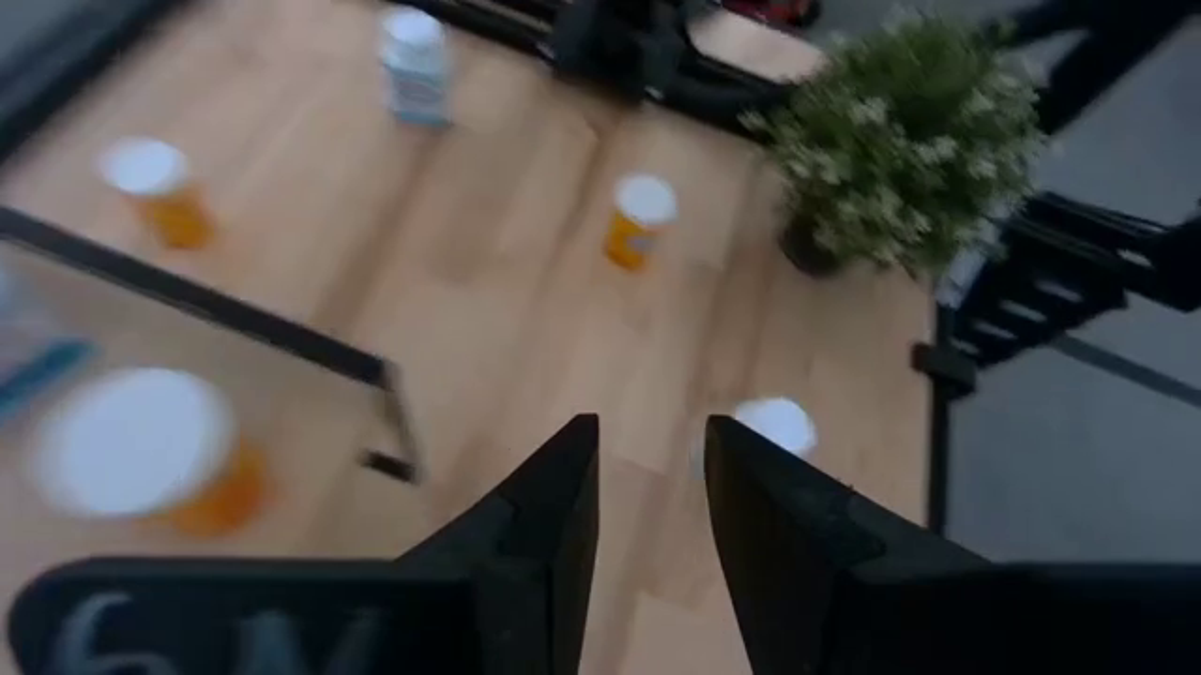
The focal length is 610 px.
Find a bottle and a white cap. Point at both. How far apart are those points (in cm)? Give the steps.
Bottle: pixel (415, 57), depth ≈ 47.0 cm
White cap: pixel (136, 439), depth ≈ 17.9 cm
Difference across the image ≈ 25.2 cm
Depth difference = 47.0 − 17.9 = 29.1 cm
Straight-line distance = √(difference across the image² + depth difference²) = √(25.2² + 29.1²) = 38.5 cm
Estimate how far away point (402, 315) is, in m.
0.445
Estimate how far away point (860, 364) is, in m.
0.508
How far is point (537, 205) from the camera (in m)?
0.513
